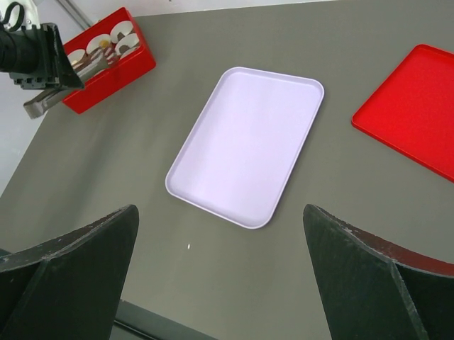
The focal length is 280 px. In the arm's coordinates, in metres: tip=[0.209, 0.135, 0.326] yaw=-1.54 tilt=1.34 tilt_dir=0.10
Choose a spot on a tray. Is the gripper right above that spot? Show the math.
Tray: at (232, 166)
Going straight down, the gripper lands at: (285, 273)
Gap right in the image ≈ -0.079 m
Gap up in the image ≈ 0.192 m
Image right, in the arm's axes = (cos(yaw), sin(yaw)) = (cos(-1.54), sin(-1.54)) = (0.031, -1.000)
Image up, in the arm's axes = (-sin(yaw), cos(yaw)) = (1.000, 0.031)
Move = gap right · image right + gap up · image up = -0.079 · (0.031, -1.000) + 0.192 · (1.000, 0.031) = (0.190, 0.085) m
New position = tip + move = (0.209, 0.135) + (0.190, 0.085) = (0.399, 0.220) m
Distance to move = √(0.190² + 0.085²) = 0.208 m
Lined up (within 0.02 m)? 0.208 ≥ 0.02, so no
